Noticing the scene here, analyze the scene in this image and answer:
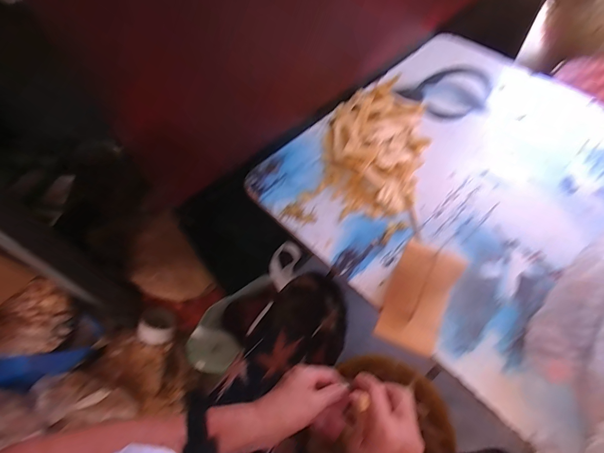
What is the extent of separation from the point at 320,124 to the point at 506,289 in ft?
1.30

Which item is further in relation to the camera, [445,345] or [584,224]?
[584,224]

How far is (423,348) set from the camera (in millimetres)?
427

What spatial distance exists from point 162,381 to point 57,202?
0.49 meters

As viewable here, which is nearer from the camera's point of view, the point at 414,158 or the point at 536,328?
the point at 536,328

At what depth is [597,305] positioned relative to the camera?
0.45 m

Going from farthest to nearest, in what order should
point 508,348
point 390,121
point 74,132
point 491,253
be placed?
point 74,132
point 390,121
point 491,253
point 508,348

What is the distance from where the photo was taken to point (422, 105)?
2.106ft

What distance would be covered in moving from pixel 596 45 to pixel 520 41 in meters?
0.23

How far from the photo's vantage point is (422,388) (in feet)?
2.08

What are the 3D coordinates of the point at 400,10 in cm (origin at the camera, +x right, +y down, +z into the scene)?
(18.4, -40.3, 64.7)

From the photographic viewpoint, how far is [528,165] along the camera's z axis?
56.8 cm

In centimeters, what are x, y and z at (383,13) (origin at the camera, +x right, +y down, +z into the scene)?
(15.3, -39.9, 65.1)

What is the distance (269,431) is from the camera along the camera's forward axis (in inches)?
14.81

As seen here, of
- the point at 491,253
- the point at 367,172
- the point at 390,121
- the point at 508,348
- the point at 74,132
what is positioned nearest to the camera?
the point at 508,348

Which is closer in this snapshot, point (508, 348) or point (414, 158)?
point (508, 348)

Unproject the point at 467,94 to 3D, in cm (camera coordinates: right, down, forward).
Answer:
(31.2, -24.9, 65.6)

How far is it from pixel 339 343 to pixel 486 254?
0.26 meters

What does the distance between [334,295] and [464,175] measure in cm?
28.4

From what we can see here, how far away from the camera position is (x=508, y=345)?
429 millimetres

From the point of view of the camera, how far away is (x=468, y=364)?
1.382ft

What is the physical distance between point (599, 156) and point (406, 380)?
501mm

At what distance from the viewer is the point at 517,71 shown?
676 millimetres
